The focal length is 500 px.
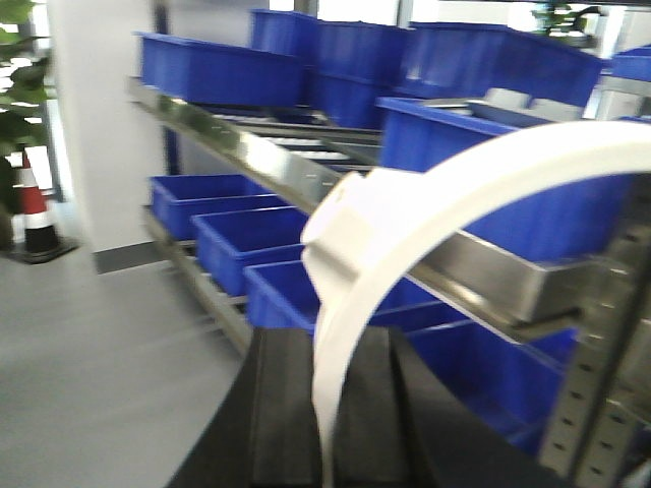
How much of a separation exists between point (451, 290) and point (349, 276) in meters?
0.68

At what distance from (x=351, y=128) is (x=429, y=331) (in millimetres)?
686

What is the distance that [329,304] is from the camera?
0.310 feet

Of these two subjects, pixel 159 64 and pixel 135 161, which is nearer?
pixel 159 64

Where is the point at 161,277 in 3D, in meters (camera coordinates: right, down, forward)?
(-0.767, 0.240, 2.407)

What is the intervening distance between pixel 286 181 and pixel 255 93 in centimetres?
73.6

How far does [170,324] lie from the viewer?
2.05 m

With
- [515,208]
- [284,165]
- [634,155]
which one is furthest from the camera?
[284,165]

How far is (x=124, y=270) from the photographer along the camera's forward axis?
2455 mm

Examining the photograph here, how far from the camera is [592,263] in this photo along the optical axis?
65.3cm

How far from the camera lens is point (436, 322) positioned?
137.7 cm

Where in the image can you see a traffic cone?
[34, 218]

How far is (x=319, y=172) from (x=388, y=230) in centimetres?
86.6

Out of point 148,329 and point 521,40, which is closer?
point 521,40

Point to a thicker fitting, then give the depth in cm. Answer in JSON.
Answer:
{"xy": [346, 218], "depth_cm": 9.3}

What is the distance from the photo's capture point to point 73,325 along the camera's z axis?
2039 mm

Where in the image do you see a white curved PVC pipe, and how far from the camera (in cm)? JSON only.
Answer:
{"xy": [427, 193], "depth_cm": 8.9}

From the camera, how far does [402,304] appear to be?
1.35 meters

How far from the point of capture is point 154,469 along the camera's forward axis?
1411mm

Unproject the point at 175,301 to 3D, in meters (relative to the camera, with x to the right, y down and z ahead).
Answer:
(-0.644, 0.328, 2.216)
